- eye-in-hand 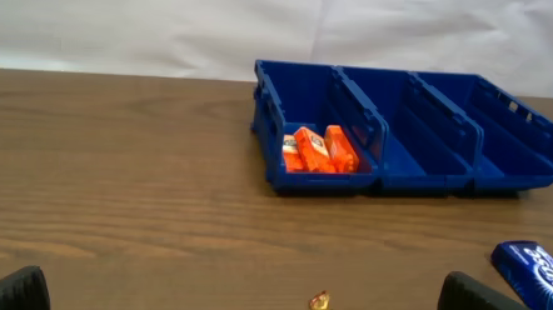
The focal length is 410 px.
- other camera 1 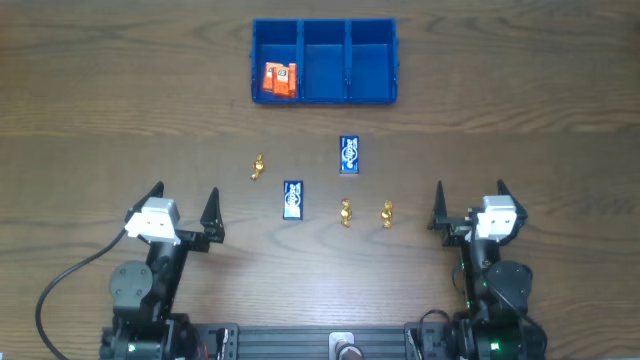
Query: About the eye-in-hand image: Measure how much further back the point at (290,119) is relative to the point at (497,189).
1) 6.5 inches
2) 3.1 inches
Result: 2) 3.1 inches
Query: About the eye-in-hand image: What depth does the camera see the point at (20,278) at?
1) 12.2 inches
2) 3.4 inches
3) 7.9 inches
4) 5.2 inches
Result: 2) 3.4 inches
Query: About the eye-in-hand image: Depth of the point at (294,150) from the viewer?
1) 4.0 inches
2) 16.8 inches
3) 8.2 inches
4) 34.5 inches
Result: 2) 16.8 inches
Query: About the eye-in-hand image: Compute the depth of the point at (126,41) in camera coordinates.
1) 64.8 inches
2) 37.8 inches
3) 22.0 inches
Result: 3) 22.0 inches
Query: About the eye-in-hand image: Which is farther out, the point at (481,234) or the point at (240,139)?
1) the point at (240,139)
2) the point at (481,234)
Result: 1) the point at (240,139)
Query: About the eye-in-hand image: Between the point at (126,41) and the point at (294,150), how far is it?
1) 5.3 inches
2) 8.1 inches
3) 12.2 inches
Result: 3) 12.2 inches
